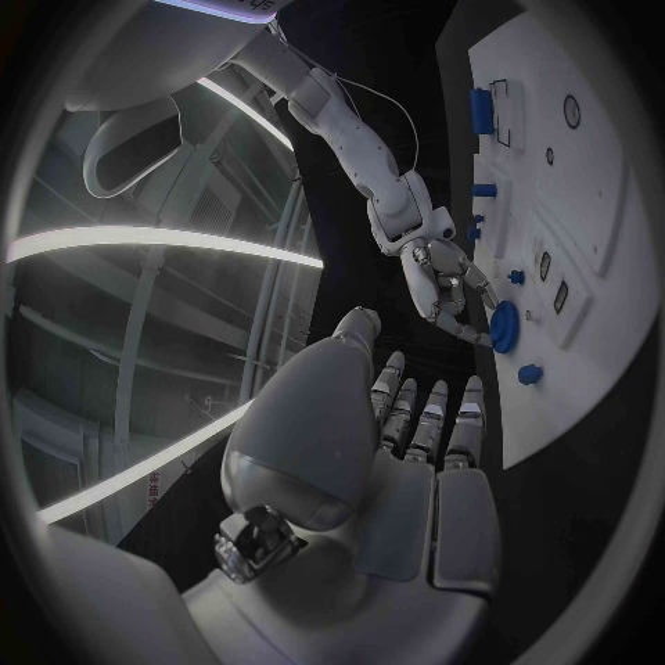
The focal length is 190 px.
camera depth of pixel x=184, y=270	1.7 m.
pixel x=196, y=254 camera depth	1.8 m.
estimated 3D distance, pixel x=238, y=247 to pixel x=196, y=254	0.8 m.
